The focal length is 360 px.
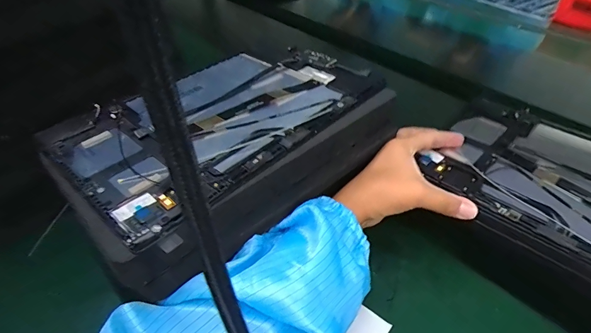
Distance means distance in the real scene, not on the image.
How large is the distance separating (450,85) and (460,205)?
0.95m

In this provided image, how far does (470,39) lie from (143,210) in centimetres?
123.9

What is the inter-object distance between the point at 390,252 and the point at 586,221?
5.93 inches

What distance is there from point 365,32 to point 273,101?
4.563ft

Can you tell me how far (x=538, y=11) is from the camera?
78.2 centimetres

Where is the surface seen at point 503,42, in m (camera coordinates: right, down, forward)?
(0.692, -0.411, 1.202)

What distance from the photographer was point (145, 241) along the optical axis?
0.19 meters

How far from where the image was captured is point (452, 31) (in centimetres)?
120.3

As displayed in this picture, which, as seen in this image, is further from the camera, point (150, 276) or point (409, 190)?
point (409, 190)

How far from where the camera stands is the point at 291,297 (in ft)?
0.70

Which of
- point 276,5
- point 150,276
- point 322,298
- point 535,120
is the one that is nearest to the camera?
point 150,276

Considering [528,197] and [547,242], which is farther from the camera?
[528,197]

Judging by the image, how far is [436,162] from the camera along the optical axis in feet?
1.06

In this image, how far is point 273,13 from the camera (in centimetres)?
101.5

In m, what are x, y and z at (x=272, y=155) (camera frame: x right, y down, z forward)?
(-0.015, -0.007, 0.244)

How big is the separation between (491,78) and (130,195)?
4.785 ft

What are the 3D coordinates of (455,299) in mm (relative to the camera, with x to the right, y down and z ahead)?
(134, 112, 305)

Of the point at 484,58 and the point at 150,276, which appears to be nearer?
the point at 150,276

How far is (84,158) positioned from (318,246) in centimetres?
16.8

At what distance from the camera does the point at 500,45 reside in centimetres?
121.8

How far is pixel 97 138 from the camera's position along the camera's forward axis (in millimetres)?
266

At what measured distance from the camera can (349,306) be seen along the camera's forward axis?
24.1cm

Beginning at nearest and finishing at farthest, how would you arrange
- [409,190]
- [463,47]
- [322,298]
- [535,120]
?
[322,298], [409,190], [535,120], [463,47]
